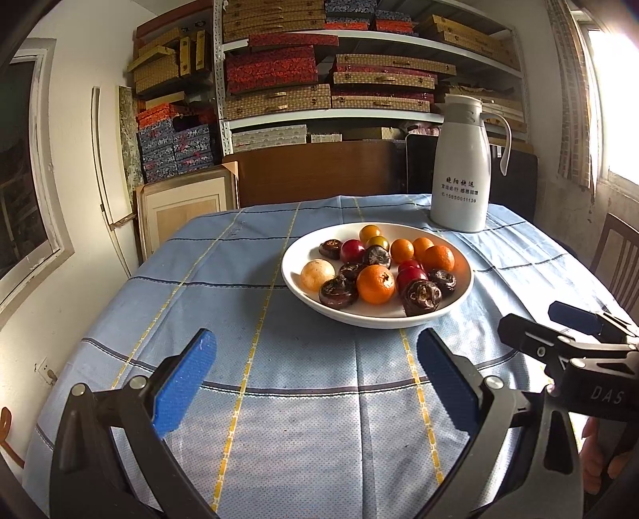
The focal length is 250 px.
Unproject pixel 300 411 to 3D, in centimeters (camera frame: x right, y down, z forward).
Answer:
(-1.2, 12.4, 17.9)

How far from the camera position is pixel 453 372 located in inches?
2.92

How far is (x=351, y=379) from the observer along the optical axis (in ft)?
0.67

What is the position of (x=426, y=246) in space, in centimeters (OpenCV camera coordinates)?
(16.6, -2.5, 34.1)

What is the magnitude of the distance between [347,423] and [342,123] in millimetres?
1352

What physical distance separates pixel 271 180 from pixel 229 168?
227mm

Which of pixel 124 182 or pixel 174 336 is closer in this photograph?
pixel 174 336

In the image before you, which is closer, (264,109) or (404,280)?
(404,280)

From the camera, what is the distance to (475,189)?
41.6 centimetres

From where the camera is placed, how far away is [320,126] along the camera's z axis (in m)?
1.19

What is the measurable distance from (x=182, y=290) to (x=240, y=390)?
0.21 metres

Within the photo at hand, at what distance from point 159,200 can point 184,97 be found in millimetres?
682

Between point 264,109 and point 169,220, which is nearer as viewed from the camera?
point 264,109

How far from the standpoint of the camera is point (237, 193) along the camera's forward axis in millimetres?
1171

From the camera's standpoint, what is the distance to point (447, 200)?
46.4cm

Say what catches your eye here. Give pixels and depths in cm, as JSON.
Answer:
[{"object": "white thermos jug", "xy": [461, 164], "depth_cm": 41.1}, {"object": "white plate", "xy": [304, 248], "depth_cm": 38.2}]

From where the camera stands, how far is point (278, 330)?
26.6cm

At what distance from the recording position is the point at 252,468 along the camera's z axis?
131 mm
